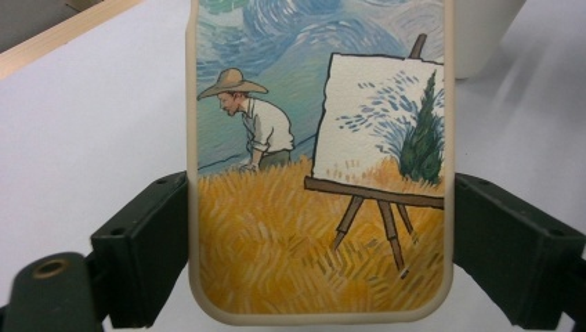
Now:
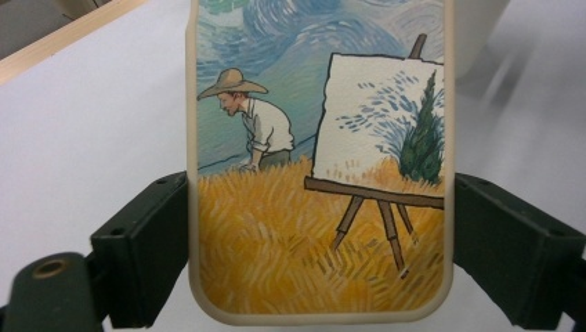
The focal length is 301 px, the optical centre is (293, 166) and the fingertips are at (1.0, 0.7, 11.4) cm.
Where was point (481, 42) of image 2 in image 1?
[494, 42]
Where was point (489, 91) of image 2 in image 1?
[502, 91]
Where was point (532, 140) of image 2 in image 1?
[545, 139]
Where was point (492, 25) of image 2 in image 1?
[506, 26]
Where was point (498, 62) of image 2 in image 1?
[510, 62]
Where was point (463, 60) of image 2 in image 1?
[476, 60]
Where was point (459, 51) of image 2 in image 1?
[462, 51]
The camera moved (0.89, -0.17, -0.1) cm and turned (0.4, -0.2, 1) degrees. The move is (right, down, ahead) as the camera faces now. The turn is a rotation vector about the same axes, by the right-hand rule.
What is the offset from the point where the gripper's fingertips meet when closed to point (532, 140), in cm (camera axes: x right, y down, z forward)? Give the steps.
In image 1: (545, 139)
Lens distortion: small
Without the rotation = (545, 139) rotated by (-0.4, 0.2, -1) degrees = (546, 137)
Disparity in x = 546 − 532 = 14 px
Pixels from centre = 546 − 293 = 253 px
Depth = (focal length × move right − pixels from centre × move ahead) / disparity = (301 × 0.89 − 253 × (-0.1)) / 14 = (267.89 − (-25.3)) / 14 = 293.19 / 14 = 20.9 cm
Right of the camera ≈ 16.8 cm
Down from the camera ≈ -1.8 cm
Offset = (right, down, depth) − fingertips = (16.8, -1.8, 20.9) − (1.0, 0.7, 11.4) = (15.8, -2.5, 9.5) cm
Would the fingertips close on that exact spot? no
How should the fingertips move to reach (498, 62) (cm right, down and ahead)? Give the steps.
In image 1: (510, 62)
Lens distortion: small
Without the rotation = (510, 62) rotated by (-0.4, 0.2, -1) degrees = (509, 60)
Disparity in x = 509 − 498 = 11 px
Pixels from centre = 509 − 293 = 216 px
Depth = (focal length × move right − pixels from centre × move ahead) / disparity = (301 × 0.89 − 216 × (-0.1)) / 11 = (267.89 − (-21.6)) / 11 = 289.49 / 11 = 26.3 cm
Right of the camera ≈ 18.1 cm
Down from the camera ≈ -9.2 cm
Offset = (right, down, depth) − fingertips = (18.1, -9.2, 26.3) − (1.0, 0.7, 11.4) = (17.1, -9.9, 14.9) cm
Would the fingertips close on that exact spot? no
